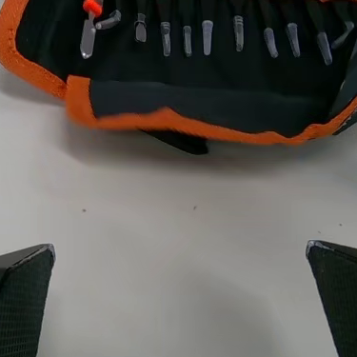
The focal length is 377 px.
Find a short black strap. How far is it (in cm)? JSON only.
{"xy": [173, 141], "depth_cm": 17.3}
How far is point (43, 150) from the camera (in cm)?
16.5
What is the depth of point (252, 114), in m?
0.157
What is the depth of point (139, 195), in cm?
15.8
